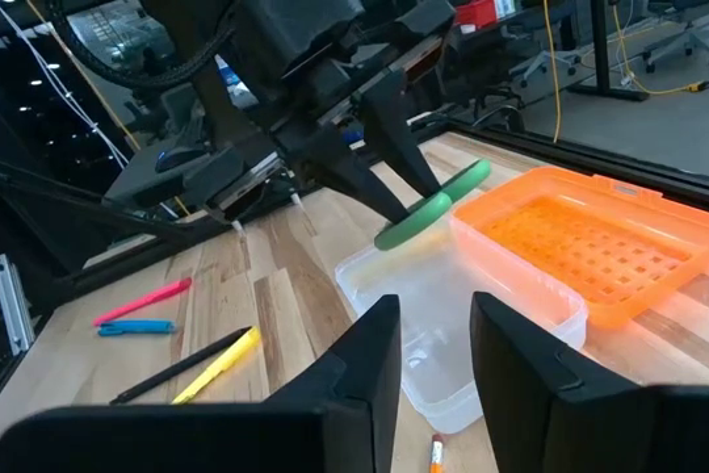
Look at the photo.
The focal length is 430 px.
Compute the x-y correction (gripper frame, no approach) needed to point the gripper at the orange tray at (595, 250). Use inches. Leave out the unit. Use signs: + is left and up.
[-6.6, -3.4]
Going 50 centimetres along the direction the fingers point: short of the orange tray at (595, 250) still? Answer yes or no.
no
